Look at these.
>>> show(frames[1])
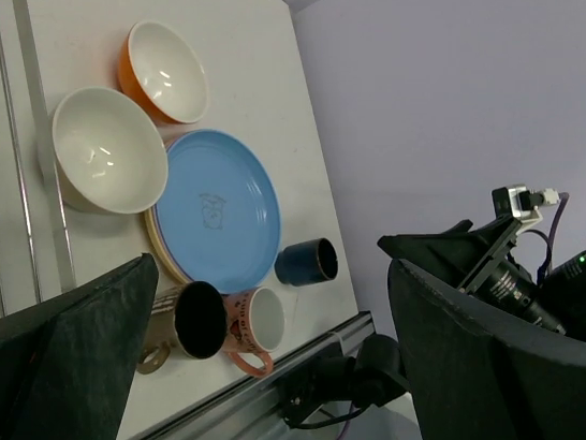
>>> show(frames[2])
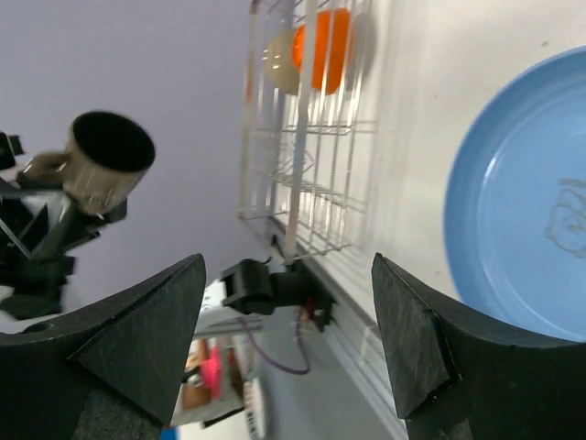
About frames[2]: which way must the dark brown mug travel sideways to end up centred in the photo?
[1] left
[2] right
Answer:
2
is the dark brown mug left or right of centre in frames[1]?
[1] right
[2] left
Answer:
2
